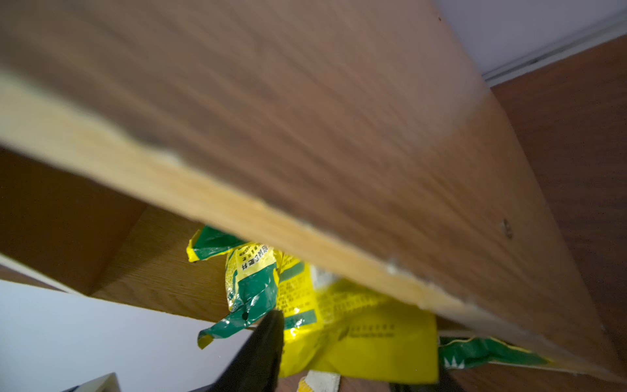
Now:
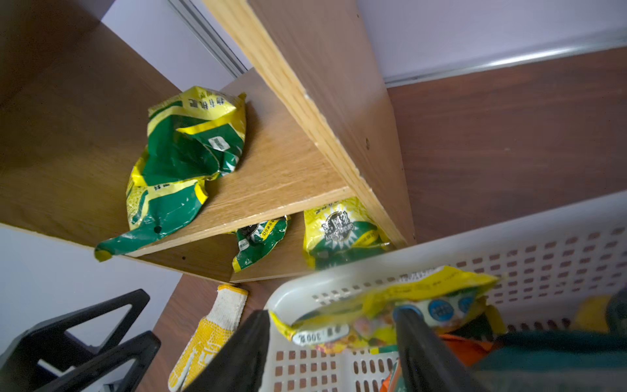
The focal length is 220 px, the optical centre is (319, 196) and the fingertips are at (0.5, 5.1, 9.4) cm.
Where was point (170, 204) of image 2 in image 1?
[256, 284]
